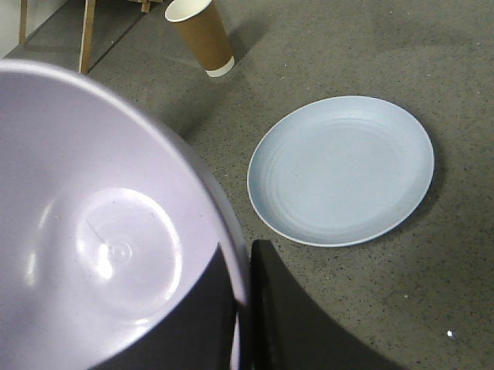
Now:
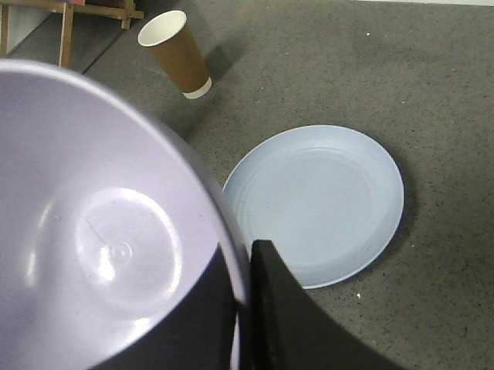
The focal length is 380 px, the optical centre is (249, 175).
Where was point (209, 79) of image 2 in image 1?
[232, 57]
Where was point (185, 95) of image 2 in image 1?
[208, 73]
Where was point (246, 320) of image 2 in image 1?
on the gripper
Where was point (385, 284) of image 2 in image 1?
[415, 243]
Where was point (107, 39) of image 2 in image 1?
[127, 23]
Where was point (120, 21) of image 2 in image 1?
[140, 4]
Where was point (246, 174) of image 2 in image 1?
[273, 145]
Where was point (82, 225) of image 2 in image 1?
moved
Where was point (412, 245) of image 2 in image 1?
[441, 207]
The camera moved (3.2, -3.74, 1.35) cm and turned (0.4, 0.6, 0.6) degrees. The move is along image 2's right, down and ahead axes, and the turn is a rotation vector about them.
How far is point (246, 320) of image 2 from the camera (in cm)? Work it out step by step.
Same point in image 1: it moves with the camera, so can't triangulate
Depth ≈ 9.1 cm
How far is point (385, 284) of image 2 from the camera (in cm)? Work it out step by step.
Same point in image 1: (415, 243)
Lens distortion: small
Corrected for the turn = (415, 243) rotated by (-0.4, -0.6, -0.6) degrees = (411, 244)
Disparity in y = 244 - 284 = -40 px
Pixels from centre = 244 - 175 = 69 px
Depth = (focal length × move down - pixels from centre × move ahead) / disparity = (380 × (-3.74) - 69 × 1.35) / (-40) = (-1421.2 - 93.15) / (-40) = -1514.35 / (-40) = 37.9 cm
